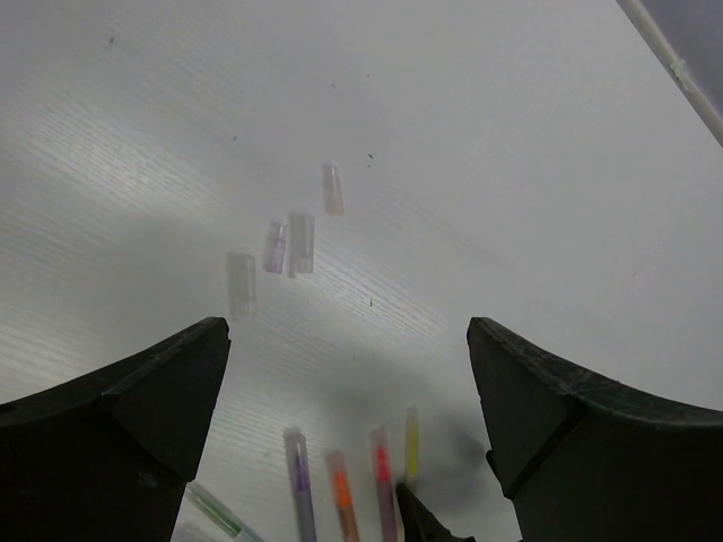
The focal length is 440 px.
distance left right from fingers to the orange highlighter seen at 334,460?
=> 1.7 cm left.
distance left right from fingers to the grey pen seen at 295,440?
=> 4.4 cm left.
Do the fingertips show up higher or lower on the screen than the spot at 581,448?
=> Higher.
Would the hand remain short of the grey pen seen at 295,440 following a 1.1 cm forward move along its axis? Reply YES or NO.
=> YES.
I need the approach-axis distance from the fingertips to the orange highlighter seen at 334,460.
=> 2.1 cm.
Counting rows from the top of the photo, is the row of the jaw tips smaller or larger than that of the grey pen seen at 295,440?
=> Smaller.
